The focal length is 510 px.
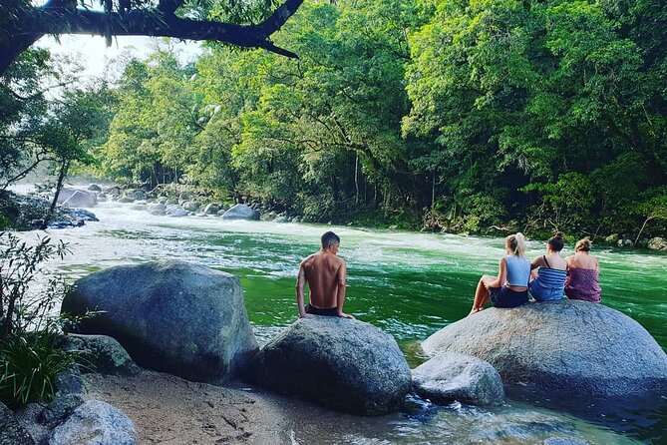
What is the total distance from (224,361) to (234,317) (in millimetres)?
467

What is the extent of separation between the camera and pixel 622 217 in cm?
2116

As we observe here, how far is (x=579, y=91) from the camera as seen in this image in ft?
63.9

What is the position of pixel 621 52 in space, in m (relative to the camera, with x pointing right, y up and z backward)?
(9.94, 5.86, -17.61)

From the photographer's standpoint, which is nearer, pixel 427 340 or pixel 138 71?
pixel 427 340

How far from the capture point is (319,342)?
499 centimetres

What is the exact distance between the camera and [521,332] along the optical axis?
20.8 feet

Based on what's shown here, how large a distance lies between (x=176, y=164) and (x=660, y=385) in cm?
4378

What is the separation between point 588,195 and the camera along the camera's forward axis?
865 inches

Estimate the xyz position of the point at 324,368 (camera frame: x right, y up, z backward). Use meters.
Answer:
(-0.09, -1.40, -4.89)

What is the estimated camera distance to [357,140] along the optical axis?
2753 centimetres

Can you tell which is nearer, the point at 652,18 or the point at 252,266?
the point at 252,266

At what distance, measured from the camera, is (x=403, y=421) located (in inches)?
185

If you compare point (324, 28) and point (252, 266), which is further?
point (324, 28)

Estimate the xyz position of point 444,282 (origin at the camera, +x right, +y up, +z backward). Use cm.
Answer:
(254, -138, -1171)

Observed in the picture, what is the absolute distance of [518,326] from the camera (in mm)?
6418

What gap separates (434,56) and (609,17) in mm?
6908

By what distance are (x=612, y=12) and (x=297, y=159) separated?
19.6m

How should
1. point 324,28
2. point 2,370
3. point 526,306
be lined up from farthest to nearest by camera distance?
point 324,28 > point 526,306 > point 2,370

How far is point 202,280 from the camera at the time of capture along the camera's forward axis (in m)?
5.57

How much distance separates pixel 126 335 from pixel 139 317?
0.23m

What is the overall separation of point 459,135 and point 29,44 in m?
20.7

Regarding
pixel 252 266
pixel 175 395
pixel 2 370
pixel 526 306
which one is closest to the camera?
pixel 2 370
